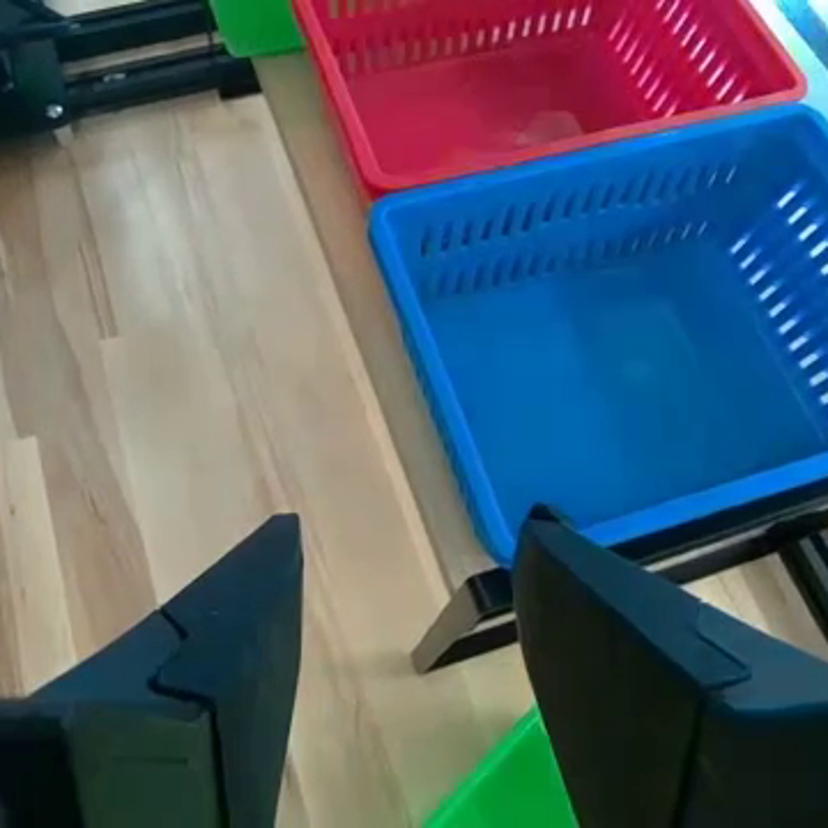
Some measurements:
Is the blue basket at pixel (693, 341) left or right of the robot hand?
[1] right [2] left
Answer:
[1] right
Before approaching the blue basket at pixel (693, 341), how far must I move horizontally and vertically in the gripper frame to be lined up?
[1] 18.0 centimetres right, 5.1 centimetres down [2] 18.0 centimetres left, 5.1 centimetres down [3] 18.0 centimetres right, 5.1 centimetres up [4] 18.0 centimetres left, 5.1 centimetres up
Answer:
[1] 18.0 centimetres right, 5.1 centimetres down
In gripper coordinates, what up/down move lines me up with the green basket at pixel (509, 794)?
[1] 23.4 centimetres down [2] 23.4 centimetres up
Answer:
[1] 23.4 centimetres down
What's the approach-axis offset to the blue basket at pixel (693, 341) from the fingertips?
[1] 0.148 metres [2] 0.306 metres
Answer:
[2] 0.306 metres
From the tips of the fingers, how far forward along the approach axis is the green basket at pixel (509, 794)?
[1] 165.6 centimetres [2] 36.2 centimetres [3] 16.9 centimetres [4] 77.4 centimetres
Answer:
[3] 16.9 centimetres
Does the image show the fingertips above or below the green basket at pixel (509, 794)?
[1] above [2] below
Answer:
[1] above
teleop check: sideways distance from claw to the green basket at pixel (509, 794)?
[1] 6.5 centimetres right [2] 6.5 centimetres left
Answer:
[1] 6.5 centimetres right
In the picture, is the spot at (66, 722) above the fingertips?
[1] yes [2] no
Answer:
[2] no
